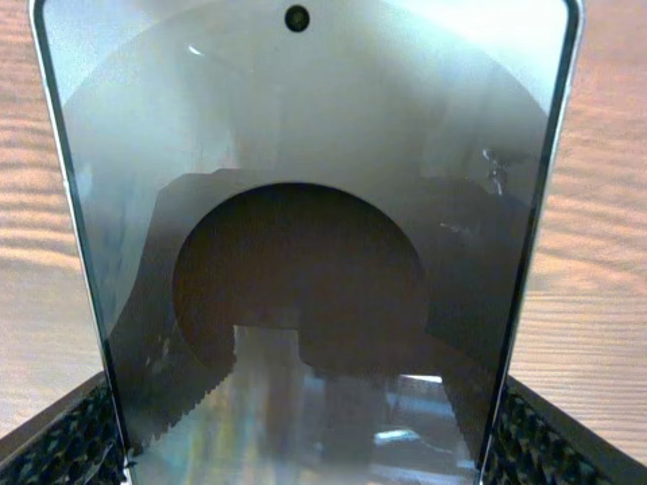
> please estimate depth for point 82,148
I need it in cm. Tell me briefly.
In camera coordinates, point 82,148 has a depth of 7.2 cm.
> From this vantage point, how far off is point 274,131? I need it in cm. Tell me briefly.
Point 274,131 is at a depth of 7.0 cm.
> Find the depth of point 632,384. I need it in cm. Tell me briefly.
Relative to the camera, point 632,384 sits at a depth of 26.1 cm.
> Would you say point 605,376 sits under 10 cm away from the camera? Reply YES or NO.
NO
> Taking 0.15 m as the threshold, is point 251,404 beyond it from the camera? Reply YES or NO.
NO
